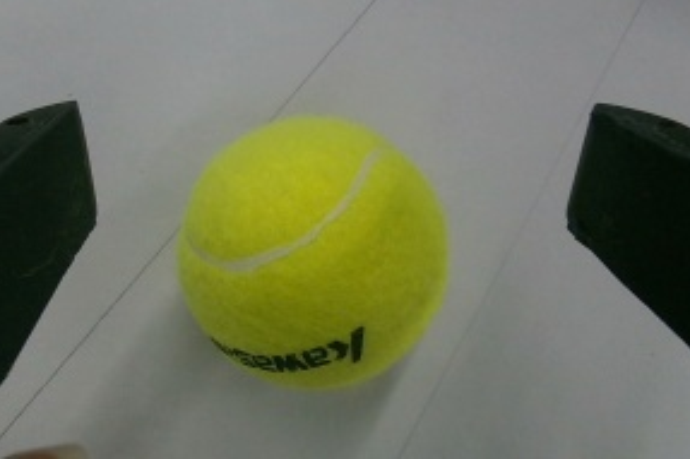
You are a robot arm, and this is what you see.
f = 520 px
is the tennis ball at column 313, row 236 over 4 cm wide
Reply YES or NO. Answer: YES
